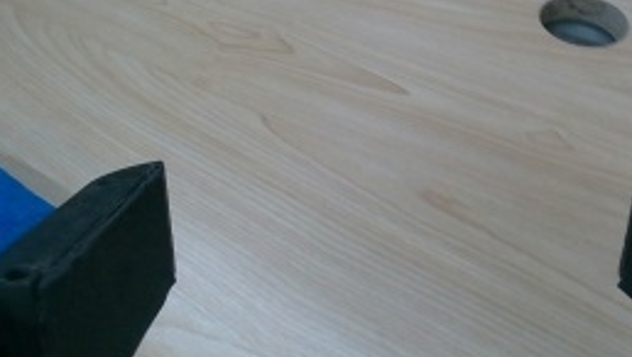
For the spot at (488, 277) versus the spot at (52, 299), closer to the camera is the spot at (52, 299).
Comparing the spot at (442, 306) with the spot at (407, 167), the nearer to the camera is the spot at (442, 306).
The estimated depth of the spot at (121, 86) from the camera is 29.5 cm.
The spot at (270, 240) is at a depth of 22.7 cm.
